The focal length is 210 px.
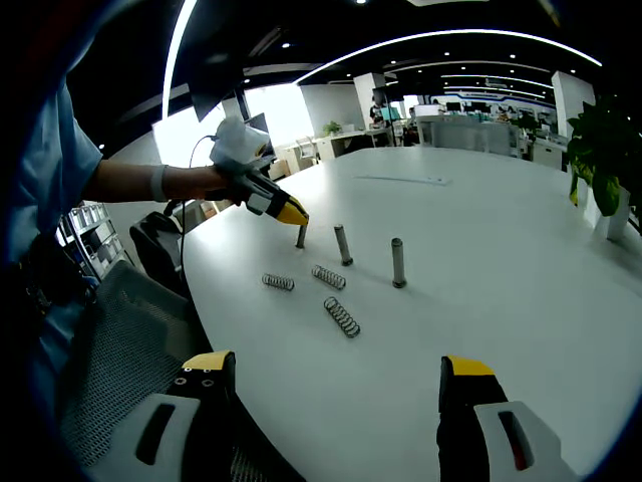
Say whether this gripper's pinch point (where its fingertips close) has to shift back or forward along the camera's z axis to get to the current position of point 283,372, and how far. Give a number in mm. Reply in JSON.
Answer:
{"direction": "forward", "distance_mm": 45}

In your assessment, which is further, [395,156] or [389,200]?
[395,156]

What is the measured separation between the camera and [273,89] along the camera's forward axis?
3381mm

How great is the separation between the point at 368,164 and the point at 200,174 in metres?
0.652

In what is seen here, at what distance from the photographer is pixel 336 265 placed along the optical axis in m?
0.285

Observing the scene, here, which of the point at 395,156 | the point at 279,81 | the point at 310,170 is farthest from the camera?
the point at 279,81

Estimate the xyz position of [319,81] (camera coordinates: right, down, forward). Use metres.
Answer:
(-0.252, -4.036, 3.764)

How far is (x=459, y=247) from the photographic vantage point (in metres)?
0.250

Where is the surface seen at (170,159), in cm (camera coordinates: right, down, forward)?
(-302.8, -180.5, 287.3)

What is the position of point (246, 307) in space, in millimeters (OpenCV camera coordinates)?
(-109, 69, 255)

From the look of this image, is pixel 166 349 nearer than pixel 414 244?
Yes

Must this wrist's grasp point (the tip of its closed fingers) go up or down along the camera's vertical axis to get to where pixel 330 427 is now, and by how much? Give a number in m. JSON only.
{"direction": "down", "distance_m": 0.066}

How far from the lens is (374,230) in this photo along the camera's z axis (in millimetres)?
339

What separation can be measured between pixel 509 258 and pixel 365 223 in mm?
241

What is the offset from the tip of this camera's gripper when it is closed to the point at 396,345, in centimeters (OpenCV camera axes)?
(5.4, 1.8, 4.2)

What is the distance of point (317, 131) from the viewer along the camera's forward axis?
4276mm

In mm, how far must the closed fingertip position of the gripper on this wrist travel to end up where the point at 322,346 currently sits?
66

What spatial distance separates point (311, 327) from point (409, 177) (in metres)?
0.497

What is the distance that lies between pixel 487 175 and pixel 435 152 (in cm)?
40.1

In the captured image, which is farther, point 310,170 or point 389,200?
point 310,170

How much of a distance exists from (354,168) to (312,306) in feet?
2.139

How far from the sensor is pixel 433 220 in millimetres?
321

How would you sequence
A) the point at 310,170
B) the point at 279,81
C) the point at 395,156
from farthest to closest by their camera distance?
the point at 279,81 → the point at 310,170 → the point at 395,156

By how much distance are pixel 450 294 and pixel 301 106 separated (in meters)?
5.023

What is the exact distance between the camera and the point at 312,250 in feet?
1.089

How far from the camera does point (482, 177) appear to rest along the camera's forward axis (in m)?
0.446

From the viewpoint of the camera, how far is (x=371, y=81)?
3.409 metres
